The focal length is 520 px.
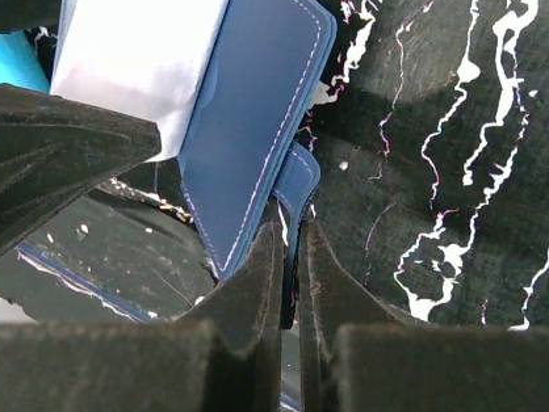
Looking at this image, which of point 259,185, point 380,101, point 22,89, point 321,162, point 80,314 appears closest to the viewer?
point 22,89

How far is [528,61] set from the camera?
0.511 ft

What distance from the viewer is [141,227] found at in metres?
0.285

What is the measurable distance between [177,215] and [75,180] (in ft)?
0.318

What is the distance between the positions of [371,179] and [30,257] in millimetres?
248

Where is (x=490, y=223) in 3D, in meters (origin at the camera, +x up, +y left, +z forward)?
(-0.006, -0.078, 0.182)

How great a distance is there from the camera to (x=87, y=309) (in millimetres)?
333

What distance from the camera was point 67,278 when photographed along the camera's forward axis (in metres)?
0.331

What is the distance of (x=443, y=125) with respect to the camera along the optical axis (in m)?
0.177

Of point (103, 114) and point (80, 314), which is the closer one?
point (103, 114)

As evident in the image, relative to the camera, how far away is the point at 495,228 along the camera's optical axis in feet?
0.598

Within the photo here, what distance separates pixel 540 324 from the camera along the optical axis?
0.615 feet

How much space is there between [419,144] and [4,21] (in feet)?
0.572

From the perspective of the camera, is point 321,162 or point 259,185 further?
point 321,162

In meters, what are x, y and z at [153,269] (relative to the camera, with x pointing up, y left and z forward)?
(-0.035, 0.067, 0.293)

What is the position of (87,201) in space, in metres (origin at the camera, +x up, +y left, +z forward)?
(0.003, 0.107, 0.300)

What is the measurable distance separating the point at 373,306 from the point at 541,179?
0.366 feet

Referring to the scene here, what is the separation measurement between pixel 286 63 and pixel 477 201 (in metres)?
0.086

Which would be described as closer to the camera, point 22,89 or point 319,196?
point 22,89

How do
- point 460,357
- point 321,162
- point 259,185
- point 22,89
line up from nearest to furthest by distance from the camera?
point 460,357, point 22,89, point 259,185, point 321,162

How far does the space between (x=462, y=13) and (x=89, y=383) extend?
164 millimetres

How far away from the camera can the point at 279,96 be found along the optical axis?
0.507 ft

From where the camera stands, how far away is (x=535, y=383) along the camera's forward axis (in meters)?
0.031
